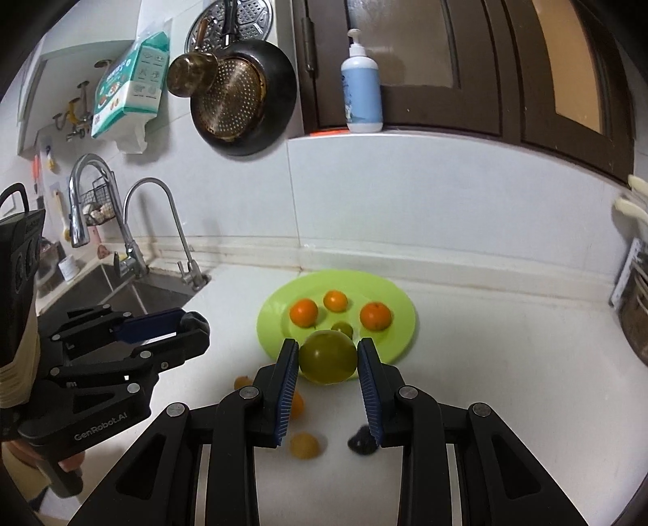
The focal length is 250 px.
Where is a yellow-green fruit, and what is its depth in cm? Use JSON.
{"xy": [328, 356], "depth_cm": 10.6}
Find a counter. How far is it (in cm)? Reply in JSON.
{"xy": [506, 344], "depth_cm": 27.2}
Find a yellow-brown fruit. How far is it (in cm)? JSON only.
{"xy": [305, 445], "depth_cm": 18.4}
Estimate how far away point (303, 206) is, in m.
0.425
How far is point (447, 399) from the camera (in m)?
0.227
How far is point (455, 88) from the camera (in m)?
0.286
